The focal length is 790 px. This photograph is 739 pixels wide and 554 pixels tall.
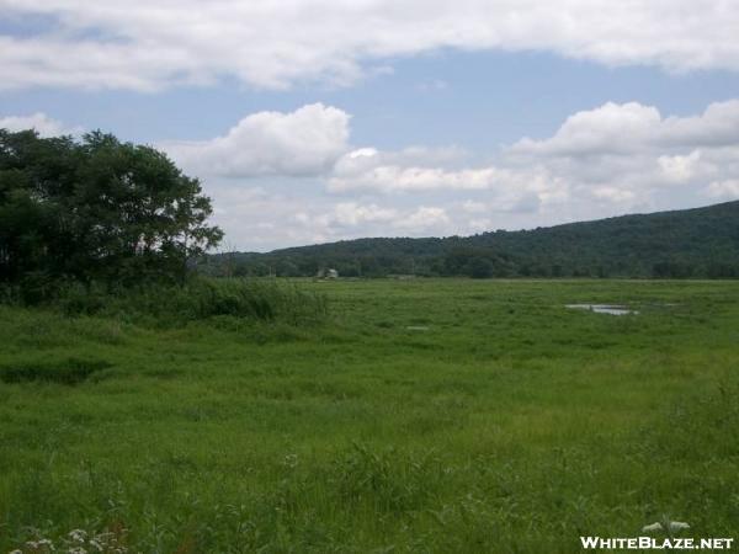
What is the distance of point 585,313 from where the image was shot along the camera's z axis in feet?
102

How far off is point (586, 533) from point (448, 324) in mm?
20681

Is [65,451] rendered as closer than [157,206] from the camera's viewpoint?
Yes

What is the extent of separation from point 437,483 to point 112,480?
116 inches

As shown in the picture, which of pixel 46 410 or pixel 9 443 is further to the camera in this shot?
pixel 46 410

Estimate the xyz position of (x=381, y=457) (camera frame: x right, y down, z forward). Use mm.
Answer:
(107, 1655, 7246)

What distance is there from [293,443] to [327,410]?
6.93ft

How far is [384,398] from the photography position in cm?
1232

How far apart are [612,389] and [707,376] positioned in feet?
7.29

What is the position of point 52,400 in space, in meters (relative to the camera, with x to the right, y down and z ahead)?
(-4.87, 1.90, 12.14)

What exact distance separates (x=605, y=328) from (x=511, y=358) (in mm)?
7398

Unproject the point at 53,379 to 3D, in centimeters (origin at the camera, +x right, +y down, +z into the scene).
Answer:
(-594, 194, 1487)

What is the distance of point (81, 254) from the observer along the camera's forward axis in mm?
22109

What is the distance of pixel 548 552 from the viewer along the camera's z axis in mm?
5039

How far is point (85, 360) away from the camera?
15.6 m

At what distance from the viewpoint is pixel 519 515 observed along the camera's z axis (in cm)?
579

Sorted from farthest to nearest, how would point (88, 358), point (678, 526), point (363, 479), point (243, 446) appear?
point (88, 358), point (243, 446), point (363, 479), point (678, 526)

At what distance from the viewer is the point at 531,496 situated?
627cm

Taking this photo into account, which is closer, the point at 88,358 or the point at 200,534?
the point at 200,534

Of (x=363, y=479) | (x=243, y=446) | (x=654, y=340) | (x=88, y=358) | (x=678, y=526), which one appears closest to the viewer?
(x=678, y=526)

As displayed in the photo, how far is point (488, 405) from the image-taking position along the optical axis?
11484 mm

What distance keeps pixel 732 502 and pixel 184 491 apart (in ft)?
14.3

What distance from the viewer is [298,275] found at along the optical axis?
73938 millimetres
